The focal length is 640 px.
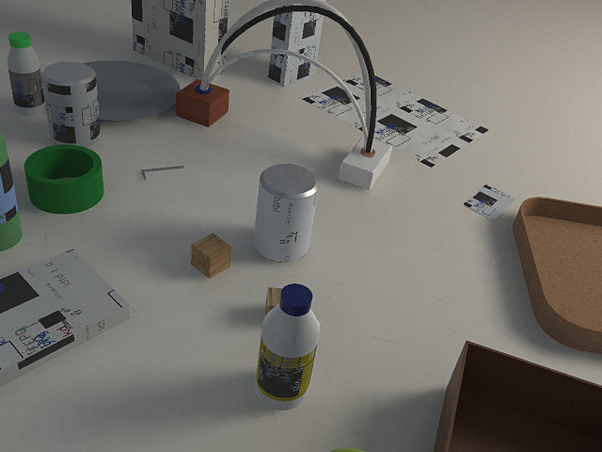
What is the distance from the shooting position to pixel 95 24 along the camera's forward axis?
1.351 meters

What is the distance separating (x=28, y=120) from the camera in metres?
1.028

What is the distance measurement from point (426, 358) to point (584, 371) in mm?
193

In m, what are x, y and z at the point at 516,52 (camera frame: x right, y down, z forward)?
(0.525, -0.422, 1.541)

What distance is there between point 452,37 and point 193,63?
2.298 ft

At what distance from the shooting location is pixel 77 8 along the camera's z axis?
4.595 ft

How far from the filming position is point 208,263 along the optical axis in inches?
30.75

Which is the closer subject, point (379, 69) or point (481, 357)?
point (481, 357)

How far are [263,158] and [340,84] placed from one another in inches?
6.89

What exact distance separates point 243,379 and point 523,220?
47.9 centimetres

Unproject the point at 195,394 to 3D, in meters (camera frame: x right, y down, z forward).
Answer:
(-0.108, 0.172, 0.661)

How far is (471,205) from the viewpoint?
3.256 ft

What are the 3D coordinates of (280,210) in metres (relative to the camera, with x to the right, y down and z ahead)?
(-0.024, -0.019, 0.779)

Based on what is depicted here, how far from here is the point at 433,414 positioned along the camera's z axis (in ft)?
2.213

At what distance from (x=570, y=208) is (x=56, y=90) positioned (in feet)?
2.564

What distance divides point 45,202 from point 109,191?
0.298 feet

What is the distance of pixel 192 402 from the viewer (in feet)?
2.140

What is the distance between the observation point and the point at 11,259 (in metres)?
0.781

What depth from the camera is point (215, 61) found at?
1.035 meters
